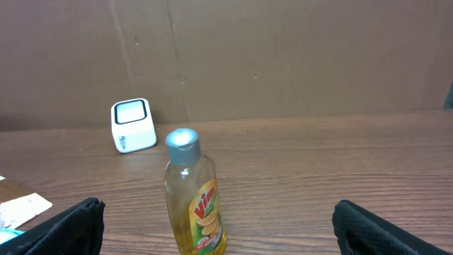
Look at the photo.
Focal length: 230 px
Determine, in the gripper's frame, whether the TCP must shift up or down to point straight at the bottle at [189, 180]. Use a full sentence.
In the gripper's frame, the vertical direction toward the bottle at [189, 180] is down.
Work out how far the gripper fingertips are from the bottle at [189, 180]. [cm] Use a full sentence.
The gap between the jaw tips and the bottle at [189, 180] is about 13.3 cm.
